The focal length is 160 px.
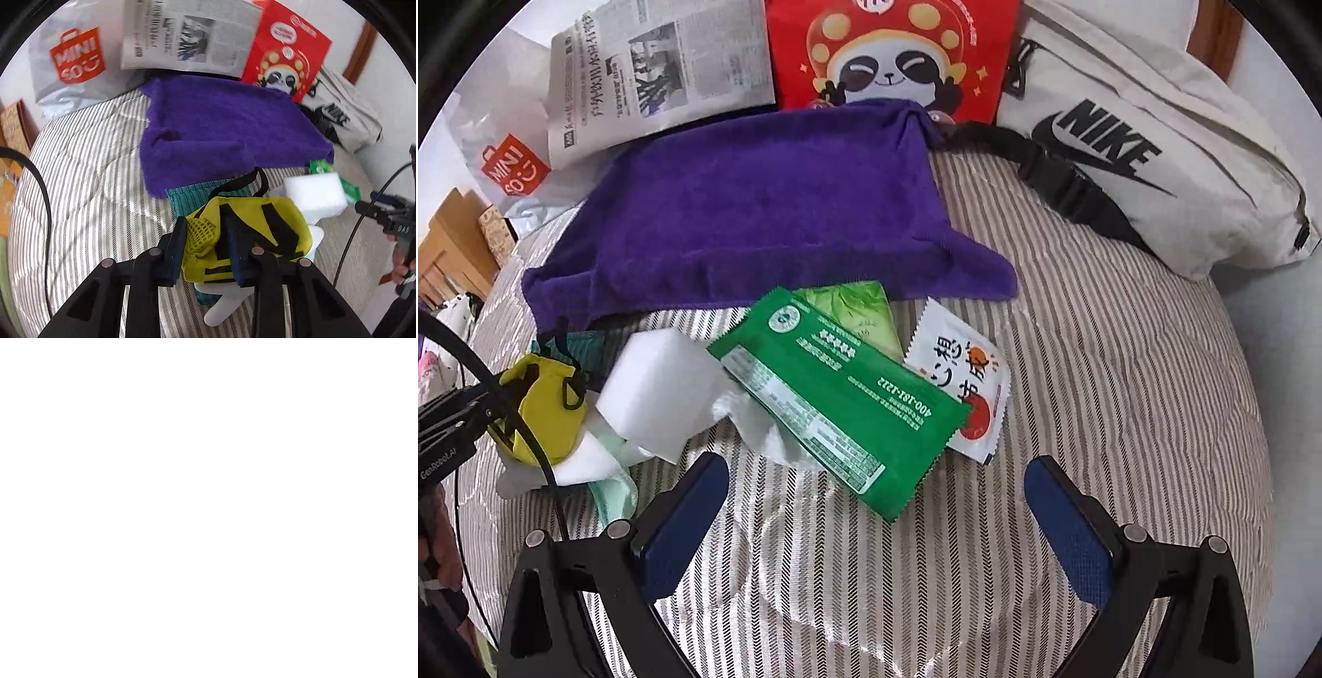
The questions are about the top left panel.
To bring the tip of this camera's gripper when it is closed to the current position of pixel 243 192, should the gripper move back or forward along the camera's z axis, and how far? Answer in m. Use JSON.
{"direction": "forward", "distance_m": 0.041}

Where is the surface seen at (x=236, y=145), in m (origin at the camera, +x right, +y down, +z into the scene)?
(0.036, -0.040, 0.176)

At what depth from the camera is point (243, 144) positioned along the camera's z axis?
178mm

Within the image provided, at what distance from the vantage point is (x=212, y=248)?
0.332 ft

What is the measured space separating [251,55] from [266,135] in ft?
0.648

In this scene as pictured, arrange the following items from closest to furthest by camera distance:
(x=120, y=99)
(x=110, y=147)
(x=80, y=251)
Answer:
(x=80, y=251), (x=110, y=147), (x=120, y=99)

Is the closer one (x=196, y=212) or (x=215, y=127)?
(x=196, y=212)

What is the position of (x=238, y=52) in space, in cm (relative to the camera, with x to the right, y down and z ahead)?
(7.1, -27.4, 25.3)

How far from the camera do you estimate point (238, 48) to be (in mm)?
246

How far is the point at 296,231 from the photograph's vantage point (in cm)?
11.7

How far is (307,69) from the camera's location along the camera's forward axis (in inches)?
11.28

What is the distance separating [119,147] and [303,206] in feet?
0.792

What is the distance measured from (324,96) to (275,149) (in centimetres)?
35.4

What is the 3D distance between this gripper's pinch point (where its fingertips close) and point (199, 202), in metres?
0.030

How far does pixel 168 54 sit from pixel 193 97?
10.3 centimetres

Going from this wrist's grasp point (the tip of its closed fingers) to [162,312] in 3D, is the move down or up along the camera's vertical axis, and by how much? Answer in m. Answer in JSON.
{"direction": "down", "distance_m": 0.084}

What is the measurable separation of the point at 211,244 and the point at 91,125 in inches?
10.01

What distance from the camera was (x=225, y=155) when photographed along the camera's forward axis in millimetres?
175

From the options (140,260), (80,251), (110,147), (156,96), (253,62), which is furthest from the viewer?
(253,62)

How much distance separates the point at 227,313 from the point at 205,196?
0.113 metres

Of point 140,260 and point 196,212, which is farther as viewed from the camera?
point 196,212

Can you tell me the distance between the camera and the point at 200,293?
116 millimetres

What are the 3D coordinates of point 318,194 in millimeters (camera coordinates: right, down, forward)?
(135, 17, 156)

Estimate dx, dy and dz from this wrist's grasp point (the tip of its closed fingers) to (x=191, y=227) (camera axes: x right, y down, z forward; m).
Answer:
(-0.009, -0.001, -0.019)

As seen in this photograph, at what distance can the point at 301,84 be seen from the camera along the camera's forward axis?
1.081 ft

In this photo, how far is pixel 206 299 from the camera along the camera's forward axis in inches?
4.49

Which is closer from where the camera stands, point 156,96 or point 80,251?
point 80,251
